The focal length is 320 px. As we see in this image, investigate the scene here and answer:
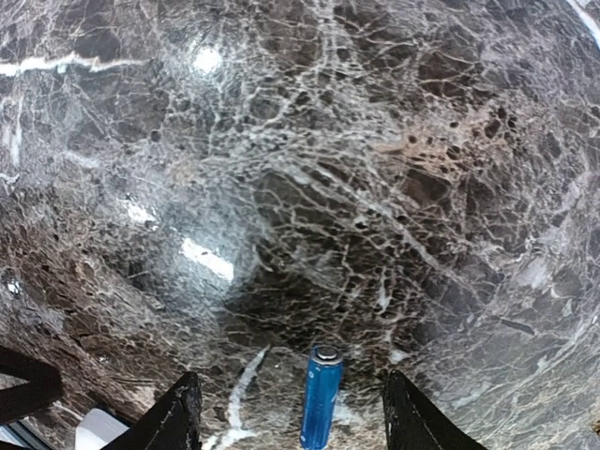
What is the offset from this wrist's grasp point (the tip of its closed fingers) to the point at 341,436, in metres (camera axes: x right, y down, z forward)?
(0.019, 0.028, 0.010)

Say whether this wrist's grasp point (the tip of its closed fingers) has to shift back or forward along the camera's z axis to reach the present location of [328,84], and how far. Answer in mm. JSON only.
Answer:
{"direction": "back", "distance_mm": 17}

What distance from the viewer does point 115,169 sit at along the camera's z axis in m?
0.09

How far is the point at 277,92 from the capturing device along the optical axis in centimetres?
7.9

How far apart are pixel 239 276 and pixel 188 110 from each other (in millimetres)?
50

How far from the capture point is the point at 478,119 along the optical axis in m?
0.07

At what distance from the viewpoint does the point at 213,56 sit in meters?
0.08

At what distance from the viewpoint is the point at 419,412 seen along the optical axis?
2.60 inches

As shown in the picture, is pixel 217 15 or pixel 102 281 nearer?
pixel 217 15

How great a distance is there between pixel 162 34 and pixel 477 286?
0.12 metres

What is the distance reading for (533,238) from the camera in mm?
78

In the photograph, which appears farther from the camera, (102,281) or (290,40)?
(102,281)

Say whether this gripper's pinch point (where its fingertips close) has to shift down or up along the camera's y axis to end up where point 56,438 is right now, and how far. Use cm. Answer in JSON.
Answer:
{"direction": "down", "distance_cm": 8.8}

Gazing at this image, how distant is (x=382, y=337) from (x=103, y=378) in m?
0.12

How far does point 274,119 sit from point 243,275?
1.75 inches

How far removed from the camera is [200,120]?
8.3 centimetres

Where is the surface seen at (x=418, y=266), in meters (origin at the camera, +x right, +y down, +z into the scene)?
(0.036, 0.012, 0.085)

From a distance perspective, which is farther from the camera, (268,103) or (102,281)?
(102,281)

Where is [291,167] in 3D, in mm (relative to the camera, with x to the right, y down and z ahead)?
(0, -15, 83)

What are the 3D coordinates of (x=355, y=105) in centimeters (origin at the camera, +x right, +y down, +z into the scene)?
(1.7, -3.1, 7.7)

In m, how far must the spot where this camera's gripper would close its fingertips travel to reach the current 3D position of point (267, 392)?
0.01

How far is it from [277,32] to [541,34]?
0.260 ft

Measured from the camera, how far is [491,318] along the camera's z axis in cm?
8.5

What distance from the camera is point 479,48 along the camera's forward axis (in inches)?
2.70

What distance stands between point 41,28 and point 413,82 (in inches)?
5.28
